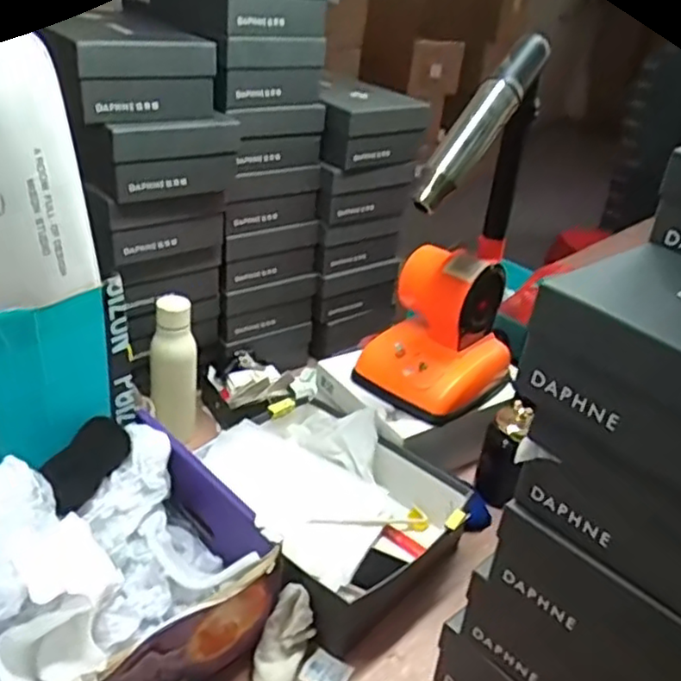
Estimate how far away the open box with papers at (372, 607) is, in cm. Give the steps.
Edges: (451, 473), (315, 641)
True size ≈ 28.9 cm
Size in pixels = √((451 − 315)² + (641 − 473)²) = 216 px
Focal length ≈ 690 px
Distance = focal length × true size ÷ size in pixels = 690 × 28.9 ÷ 216 = 92.3 cm
